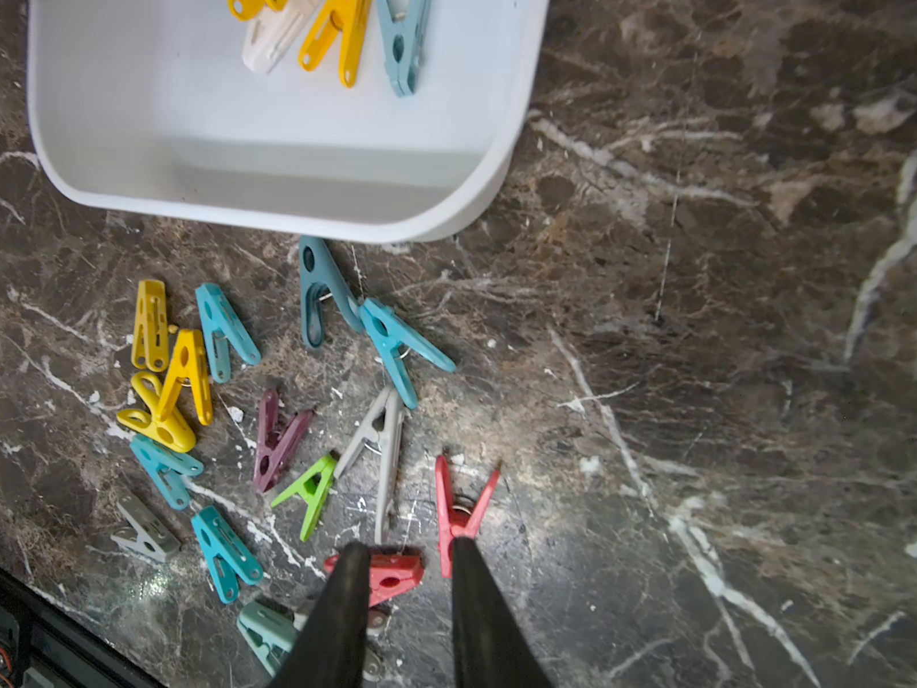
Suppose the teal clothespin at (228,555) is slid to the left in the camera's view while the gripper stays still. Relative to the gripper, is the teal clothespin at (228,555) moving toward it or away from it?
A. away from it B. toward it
A.
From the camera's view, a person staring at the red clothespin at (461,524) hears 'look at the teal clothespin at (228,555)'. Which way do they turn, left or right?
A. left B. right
A.
